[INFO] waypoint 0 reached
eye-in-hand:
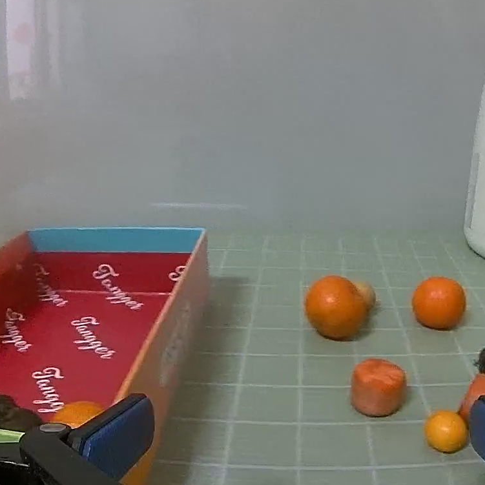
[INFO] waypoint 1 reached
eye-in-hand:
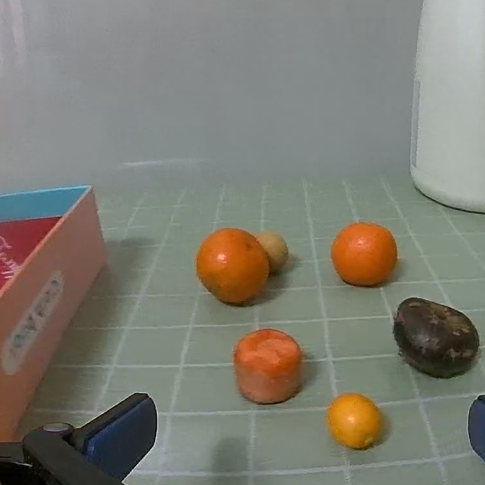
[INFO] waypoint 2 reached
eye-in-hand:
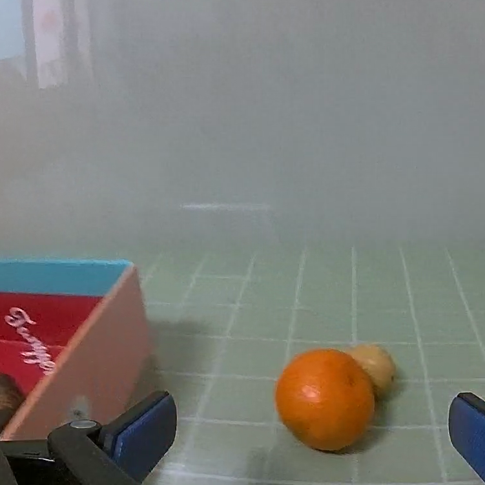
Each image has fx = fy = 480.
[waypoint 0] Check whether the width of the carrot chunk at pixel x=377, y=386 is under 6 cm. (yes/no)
Yes.
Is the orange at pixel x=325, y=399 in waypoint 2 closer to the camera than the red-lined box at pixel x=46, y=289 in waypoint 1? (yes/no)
Yes.
